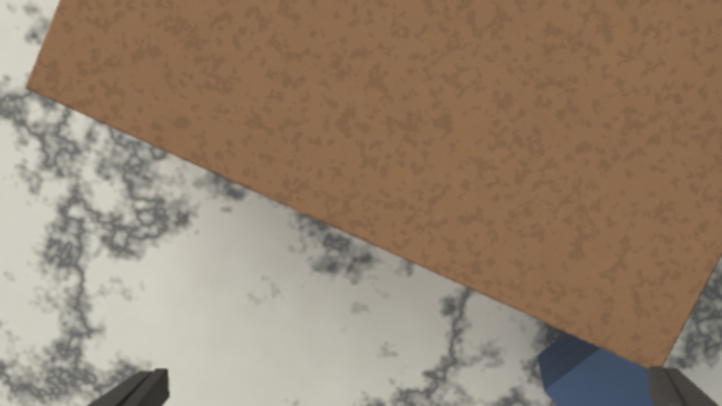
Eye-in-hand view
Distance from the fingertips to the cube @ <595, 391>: 0.16 metres.
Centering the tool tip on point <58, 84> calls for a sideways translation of 0.10 metres left.
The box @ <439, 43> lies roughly 0.10 metres from the fingertips.
